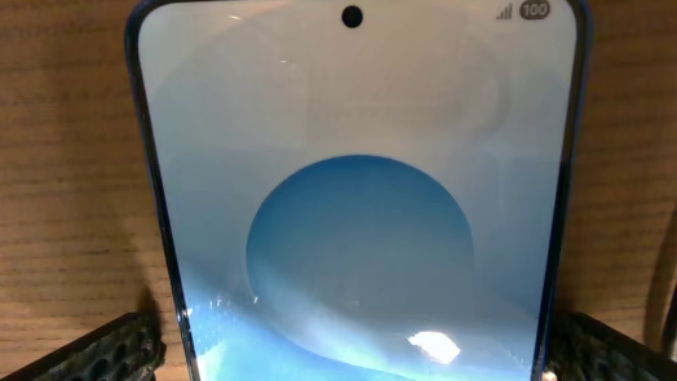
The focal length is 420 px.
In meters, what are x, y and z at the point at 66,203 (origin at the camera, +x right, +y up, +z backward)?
(-0.056, -0.003, -0.087)

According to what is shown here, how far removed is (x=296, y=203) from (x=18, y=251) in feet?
0.211

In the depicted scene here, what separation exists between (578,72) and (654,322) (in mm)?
62

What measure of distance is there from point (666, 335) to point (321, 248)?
0.079 m

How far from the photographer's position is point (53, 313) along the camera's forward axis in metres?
0.096

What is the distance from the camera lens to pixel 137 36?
7.2cm

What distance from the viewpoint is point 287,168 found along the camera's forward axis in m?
0.073

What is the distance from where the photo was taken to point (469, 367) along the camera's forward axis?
0.085 m

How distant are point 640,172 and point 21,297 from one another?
13.4cm

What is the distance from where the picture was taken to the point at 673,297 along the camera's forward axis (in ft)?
0.286

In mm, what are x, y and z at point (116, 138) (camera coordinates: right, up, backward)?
(-43, 10, -82)

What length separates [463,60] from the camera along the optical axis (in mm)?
68

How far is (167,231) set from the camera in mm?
80

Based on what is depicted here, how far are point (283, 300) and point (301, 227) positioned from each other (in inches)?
0.62

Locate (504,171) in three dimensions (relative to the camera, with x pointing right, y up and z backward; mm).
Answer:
(29, 3, -72)

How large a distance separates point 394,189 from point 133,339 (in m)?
0.065

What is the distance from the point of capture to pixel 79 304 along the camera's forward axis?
9.5 centimetres

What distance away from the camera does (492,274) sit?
3.07 inches
